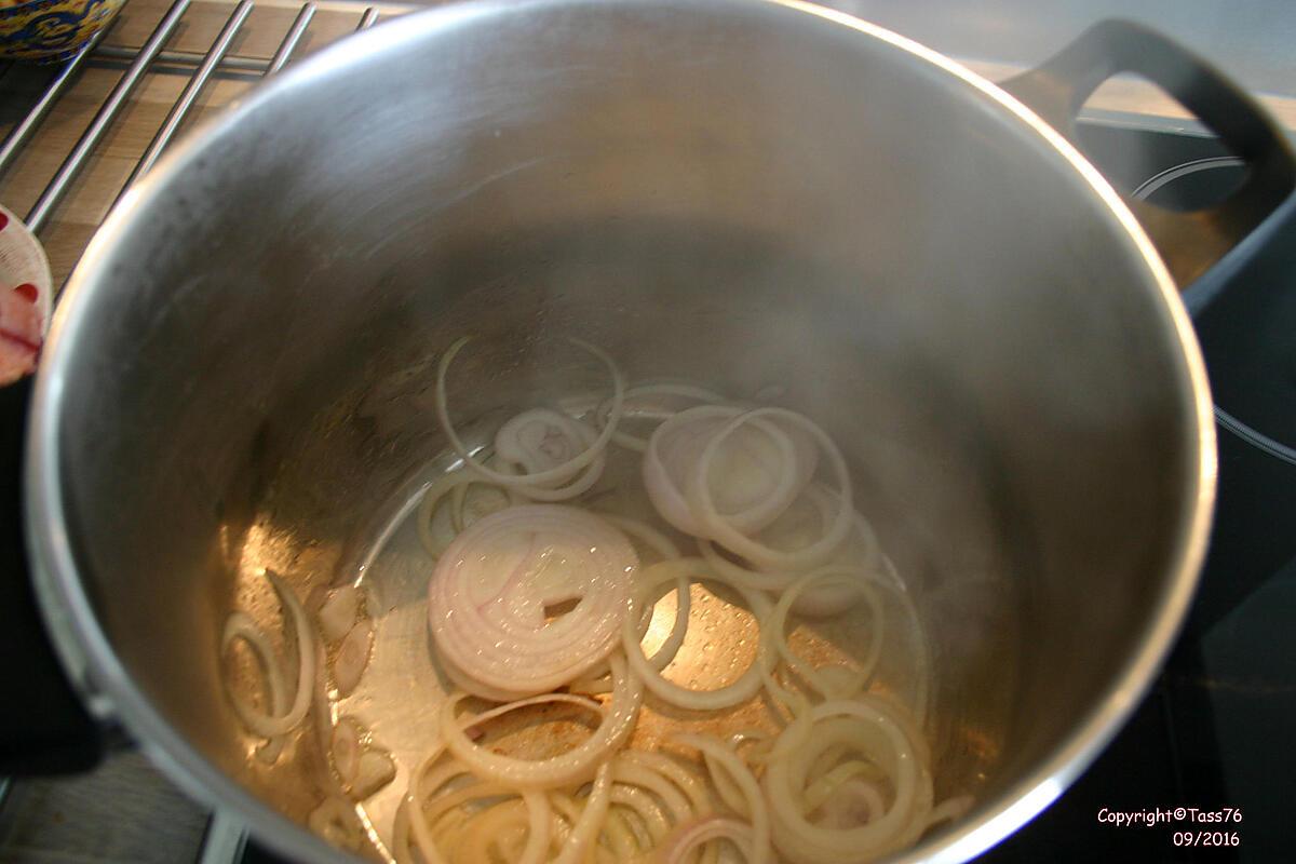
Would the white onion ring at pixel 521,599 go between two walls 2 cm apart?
No

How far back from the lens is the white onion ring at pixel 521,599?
28.3 cm

